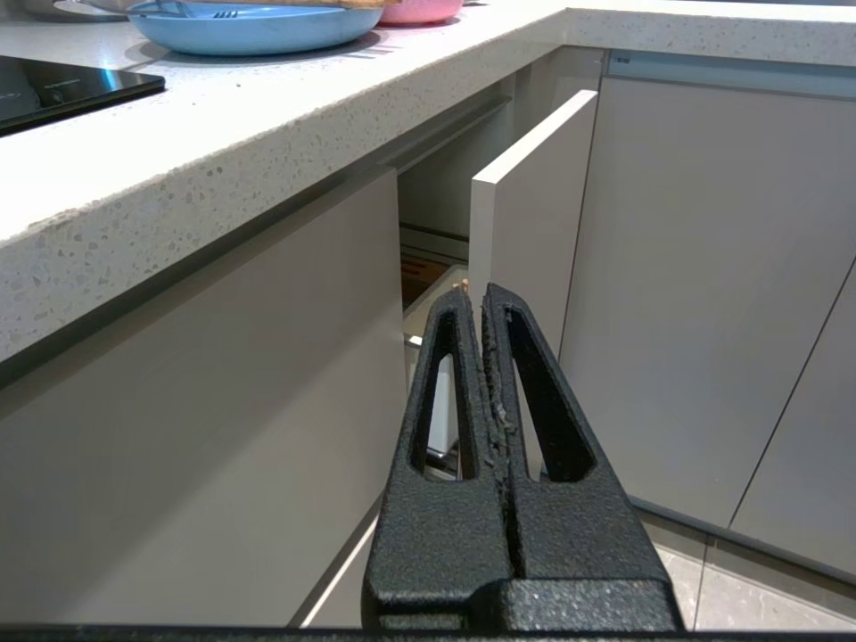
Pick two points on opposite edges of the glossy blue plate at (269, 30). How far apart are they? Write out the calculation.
Actual span ≈ 16.1 cm
Edges: (136, 27), (364, 33)
Apparent span = √((364 − 136)² + (33 − 27)²) = 228 px
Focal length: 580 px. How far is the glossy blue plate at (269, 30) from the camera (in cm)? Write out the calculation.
Depth = focal length × actual span / apparent span = 580 × 16.1 / 228 = 41.0 cm
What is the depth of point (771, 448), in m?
0.83
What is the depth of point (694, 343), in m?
0.80
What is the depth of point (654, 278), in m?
0.77
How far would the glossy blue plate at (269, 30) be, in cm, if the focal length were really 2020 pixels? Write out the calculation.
Depth = focal length × actual span / apparent span = 2020 × 16.1 / 228 = 142.6 cm
